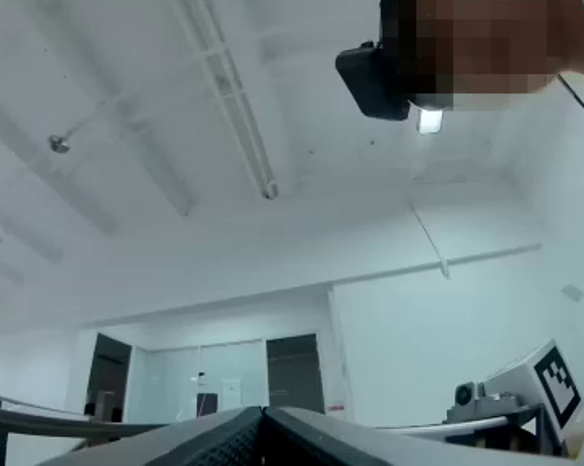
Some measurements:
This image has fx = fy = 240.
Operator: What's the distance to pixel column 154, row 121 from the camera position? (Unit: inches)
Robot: Approx. 114.7 in
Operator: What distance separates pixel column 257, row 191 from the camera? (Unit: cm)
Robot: Approx. 382.2 cm
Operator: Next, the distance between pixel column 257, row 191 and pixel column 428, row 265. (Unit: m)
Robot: Approx. 2.594 m
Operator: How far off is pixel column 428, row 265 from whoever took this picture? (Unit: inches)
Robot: Approx. 108.5 in
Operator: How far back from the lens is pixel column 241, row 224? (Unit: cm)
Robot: Approx. 365.9 cm
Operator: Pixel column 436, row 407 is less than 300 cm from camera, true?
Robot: Yes
